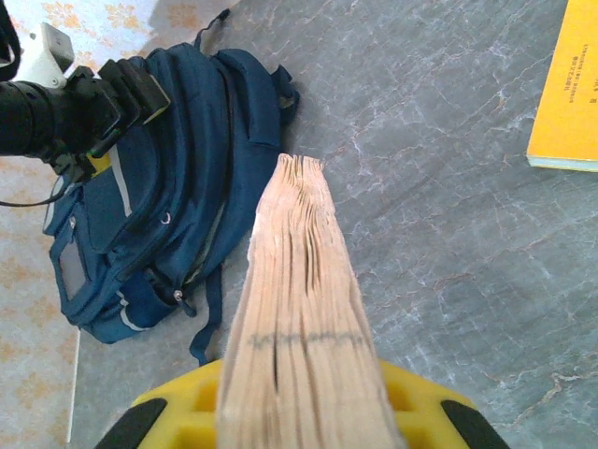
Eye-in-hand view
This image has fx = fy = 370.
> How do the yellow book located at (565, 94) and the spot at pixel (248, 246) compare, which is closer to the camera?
the yellow book located at (565, 94)
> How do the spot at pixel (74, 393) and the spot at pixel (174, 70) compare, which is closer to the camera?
the spot at pixel (174, 70)
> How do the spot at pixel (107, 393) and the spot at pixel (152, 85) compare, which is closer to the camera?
the spot at pixel (152, 85)
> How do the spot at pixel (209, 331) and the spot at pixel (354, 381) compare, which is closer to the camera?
the spot at pixel (354, 381)
